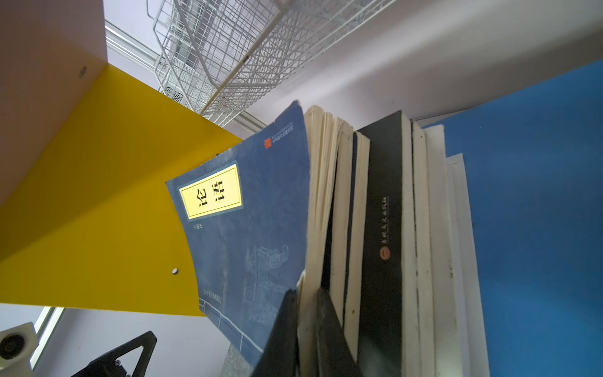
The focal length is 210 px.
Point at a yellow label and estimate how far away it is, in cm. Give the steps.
Pixel: (211, 192)
Edge pixels: (207, 177), (219, 211)
Size in pixels = sqrt((219 - 207)^2 + (211 - 177)^2) = 36 px
True size ≈ 2.8 cm
Distance from the camera = focal length * true size / size in pixels = 210 * 2.8 / 36 = 16.3 cm
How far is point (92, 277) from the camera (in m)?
0.178
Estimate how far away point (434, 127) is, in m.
0.146
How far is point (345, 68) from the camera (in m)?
0.357
